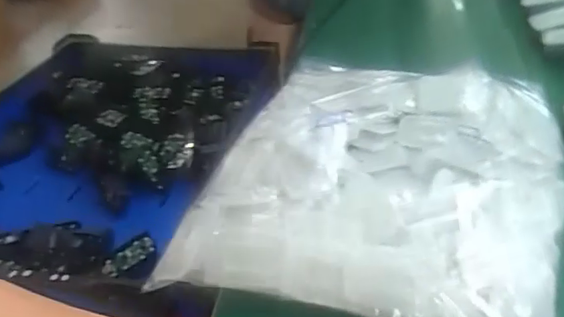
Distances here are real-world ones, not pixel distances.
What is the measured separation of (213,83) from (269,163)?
1.622ft

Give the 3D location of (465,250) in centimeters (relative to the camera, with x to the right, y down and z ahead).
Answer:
(13.2, 6.6, 36.5)

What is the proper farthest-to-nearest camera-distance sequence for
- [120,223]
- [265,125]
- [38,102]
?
[38,102]
[120,223]
[265,125]

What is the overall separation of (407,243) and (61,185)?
1.914 ft

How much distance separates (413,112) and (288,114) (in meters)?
0.131

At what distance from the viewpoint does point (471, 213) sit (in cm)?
38.8

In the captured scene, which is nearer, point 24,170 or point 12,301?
point 12,301

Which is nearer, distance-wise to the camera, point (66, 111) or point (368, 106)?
point (368, 106)

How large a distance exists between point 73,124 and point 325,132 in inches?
20.86

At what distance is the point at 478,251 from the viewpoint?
1.193 feet

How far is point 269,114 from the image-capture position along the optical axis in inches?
20.18

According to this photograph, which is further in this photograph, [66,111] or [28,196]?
[66,111]

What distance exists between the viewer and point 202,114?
87.9cm

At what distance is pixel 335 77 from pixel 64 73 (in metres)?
0.566

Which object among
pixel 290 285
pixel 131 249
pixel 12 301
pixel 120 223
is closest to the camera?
pixel 12 301

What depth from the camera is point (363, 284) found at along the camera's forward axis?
0.363 metres

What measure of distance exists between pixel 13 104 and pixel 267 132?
0.580m

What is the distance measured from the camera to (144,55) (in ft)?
3.115

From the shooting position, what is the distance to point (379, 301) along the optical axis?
14.00 inches

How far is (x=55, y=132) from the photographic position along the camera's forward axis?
85.4 centimetres

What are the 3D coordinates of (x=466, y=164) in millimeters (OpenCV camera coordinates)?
(158, 5, 430)

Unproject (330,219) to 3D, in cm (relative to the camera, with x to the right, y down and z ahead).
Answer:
(3.9, 4.8, 40.5)

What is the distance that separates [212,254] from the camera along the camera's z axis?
1.326ft
